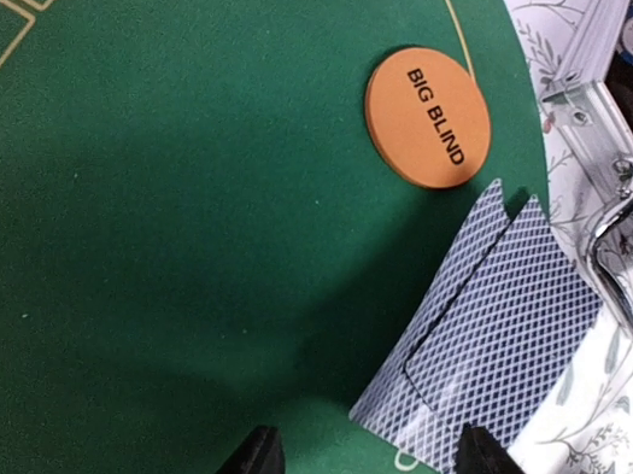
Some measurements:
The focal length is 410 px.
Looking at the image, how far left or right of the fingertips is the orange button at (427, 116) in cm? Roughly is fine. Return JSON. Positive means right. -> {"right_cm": 2}
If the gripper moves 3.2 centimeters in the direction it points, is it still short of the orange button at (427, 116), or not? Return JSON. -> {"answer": true}
